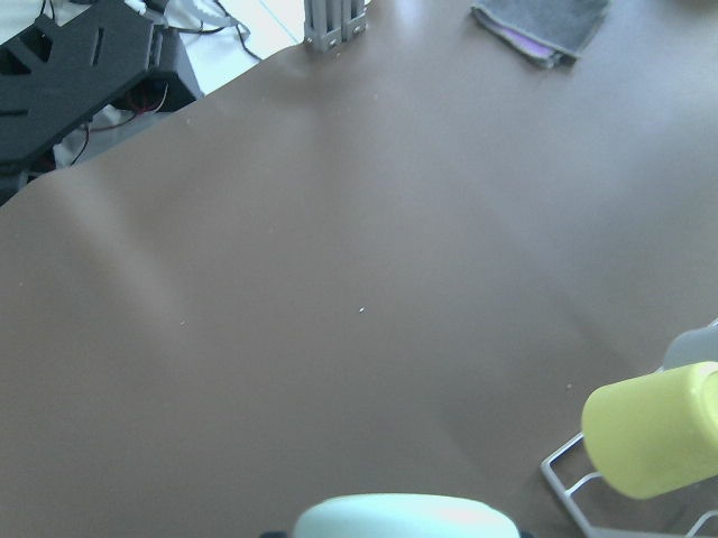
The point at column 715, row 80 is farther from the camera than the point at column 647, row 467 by 236 mm.
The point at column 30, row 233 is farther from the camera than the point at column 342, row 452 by 71 mm.
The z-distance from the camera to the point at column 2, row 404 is 438 mm.
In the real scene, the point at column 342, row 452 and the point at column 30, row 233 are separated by 356 mm, point to point.
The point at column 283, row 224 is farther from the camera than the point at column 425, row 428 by 65 mm.
